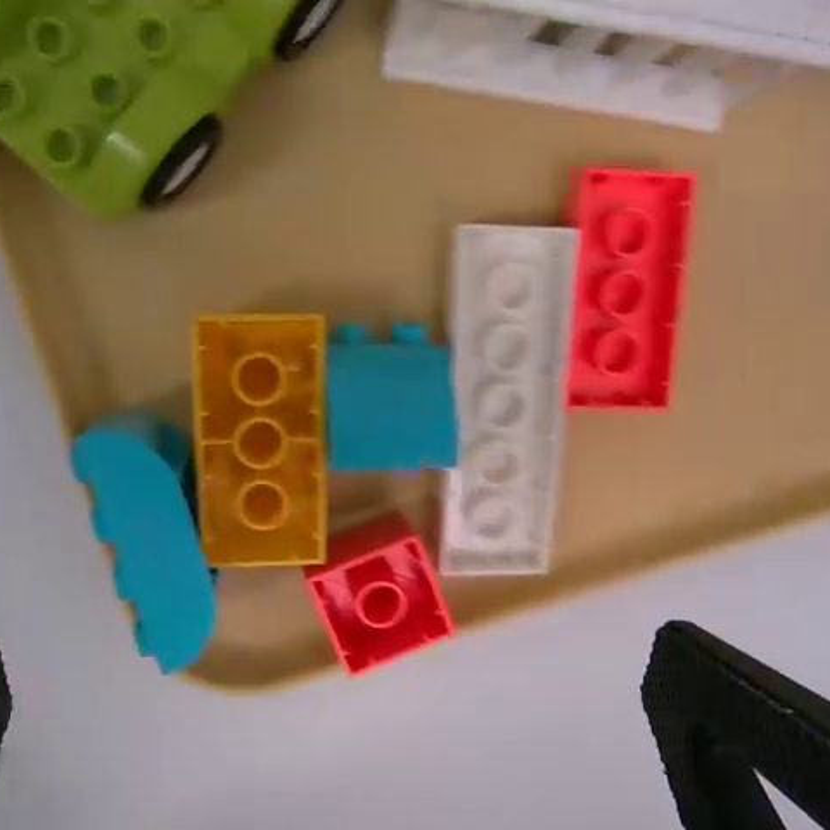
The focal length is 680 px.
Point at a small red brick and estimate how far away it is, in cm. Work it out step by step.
Location: (379, 597)
Opposite edges: (349, 531), (404, 654)
Apparent size = sqrt((404 - 349)^2 + (654 - 531)^2) = 135 px
Actual size: about 3.7 cm
Depth = focal length * actual size / apparent size = 680 * 3.7 / 135 = 18.6 cm
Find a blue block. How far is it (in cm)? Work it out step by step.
Location: (391, 407)
Opposite edges: (327, 398), (455, 398)
Apparent size = 455 - 327 = 128 px
Actual size: about 3.1 cm
Depth = focal length * actual size / apparent size = 680 * 3.1 / 128 = 16.5 cm
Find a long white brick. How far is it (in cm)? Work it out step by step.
Location: (504, 398)
Opposite edges: (500, 575), (516, 226)
Apparent size = sqrt((516 - 500)^2 + (575 - 226)^2) = 349 px
Actual size: about 9.7 cm
Depth = focal length * actual size / apparent size = 680 * 9.7 / 349 = 18.9 cm
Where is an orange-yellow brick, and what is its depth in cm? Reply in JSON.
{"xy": [215, 365], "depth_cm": 16.9}
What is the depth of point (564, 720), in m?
0.223
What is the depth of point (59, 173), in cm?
15.5
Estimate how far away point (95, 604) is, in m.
0.199
